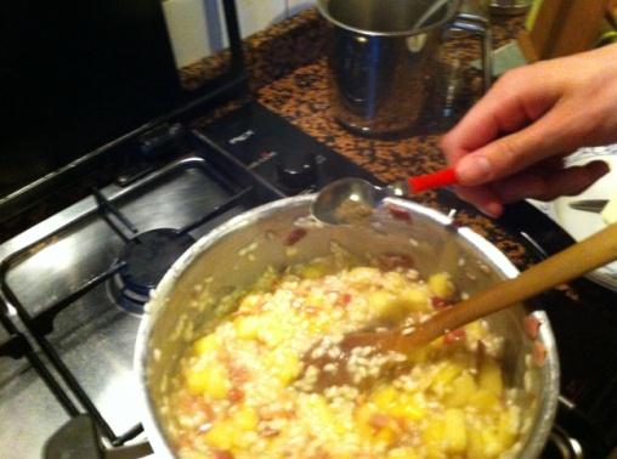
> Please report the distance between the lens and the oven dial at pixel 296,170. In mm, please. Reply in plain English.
The oven dial at pixel 296,170 appears at a camera distance of 758 millimetres.
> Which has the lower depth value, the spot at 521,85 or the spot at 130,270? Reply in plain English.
Of the spot at 521,85 and the spot at 130,270, nearest the camera position is the spot at 521,85.
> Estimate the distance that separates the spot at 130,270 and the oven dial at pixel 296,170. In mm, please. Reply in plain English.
The vector from the spot at 130,270 to the oven dial at pixel 296,170 has a length of 153 millimetres.
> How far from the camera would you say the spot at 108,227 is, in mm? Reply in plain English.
Looking through the camera, the spot at 108,227 is about 788 millimetres away.
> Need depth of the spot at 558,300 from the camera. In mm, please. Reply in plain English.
From the viewpoint of this photo, the spot at 558,300 is 698 millimetres away.
